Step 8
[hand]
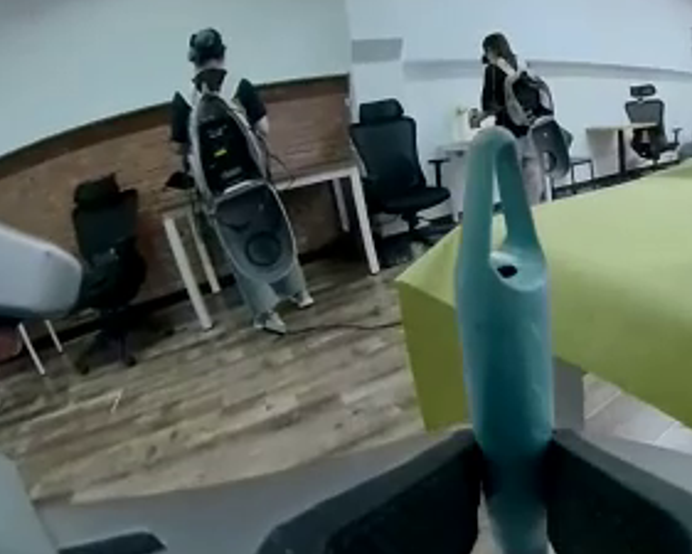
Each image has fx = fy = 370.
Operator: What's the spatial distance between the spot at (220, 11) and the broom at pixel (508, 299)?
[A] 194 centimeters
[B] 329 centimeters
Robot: B
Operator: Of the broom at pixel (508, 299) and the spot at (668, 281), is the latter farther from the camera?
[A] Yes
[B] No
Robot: A
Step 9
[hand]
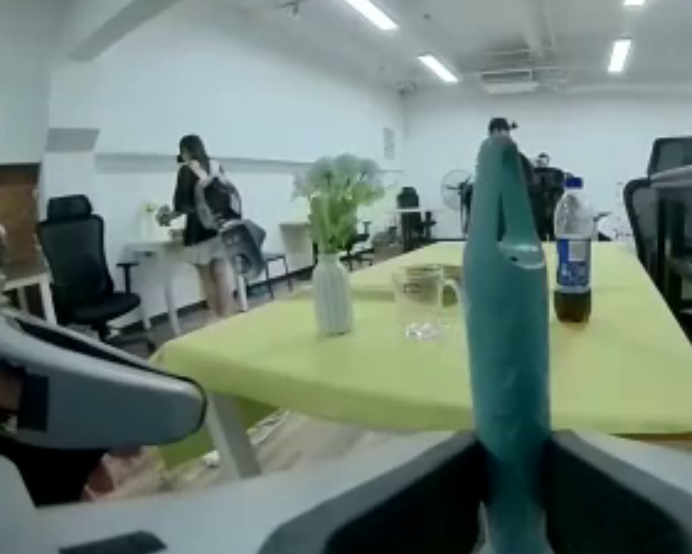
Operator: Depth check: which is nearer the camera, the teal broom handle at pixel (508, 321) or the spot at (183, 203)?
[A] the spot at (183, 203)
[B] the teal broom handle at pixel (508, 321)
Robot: B
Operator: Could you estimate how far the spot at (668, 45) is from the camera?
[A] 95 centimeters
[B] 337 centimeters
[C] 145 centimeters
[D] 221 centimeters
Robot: B
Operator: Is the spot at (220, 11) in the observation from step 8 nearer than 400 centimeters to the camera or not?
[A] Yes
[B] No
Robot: A
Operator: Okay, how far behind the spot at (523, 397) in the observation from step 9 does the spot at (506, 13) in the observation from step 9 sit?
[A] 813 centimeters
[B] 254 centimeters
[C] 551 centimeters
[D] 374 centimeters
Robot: D
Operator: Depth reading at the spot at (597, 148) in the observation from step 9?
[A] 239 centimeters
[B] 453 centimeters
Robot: B
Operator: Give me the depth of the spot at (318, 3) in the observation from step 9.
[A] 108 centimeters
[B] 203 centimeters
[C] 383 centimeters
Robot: C
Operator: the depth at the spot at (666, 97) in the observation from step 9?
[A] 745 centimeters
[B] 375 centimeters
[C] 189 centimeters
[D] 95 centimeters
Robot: B
